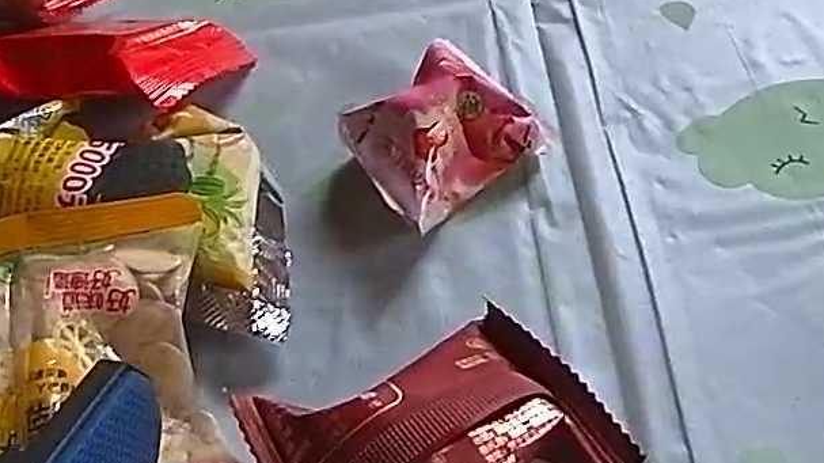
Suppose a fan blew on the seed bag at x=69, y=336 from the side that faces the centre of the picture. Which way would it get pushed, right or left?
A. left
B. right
A.

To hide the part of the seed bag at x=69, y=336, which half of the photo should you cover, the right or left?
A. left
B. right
A.

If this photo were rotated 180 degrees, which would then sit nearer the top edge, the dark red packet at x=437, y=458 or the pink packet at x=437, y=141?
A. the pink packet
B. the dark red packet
B.

